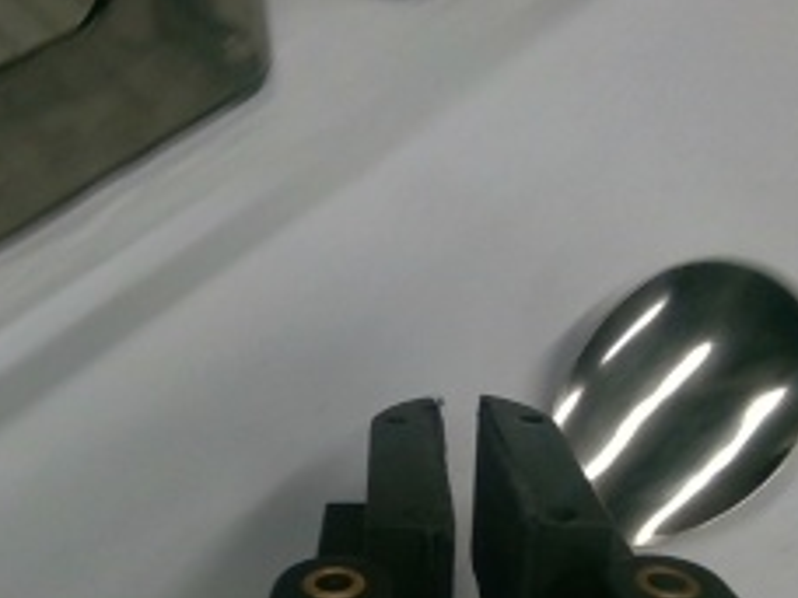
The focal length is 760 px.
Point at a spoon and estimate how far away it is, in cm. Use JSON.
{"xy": [684, 403], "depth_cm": 11.2}
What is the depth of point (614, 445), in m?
0.110
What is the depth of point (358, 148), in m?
0.158
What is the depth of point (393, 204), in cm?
15.2
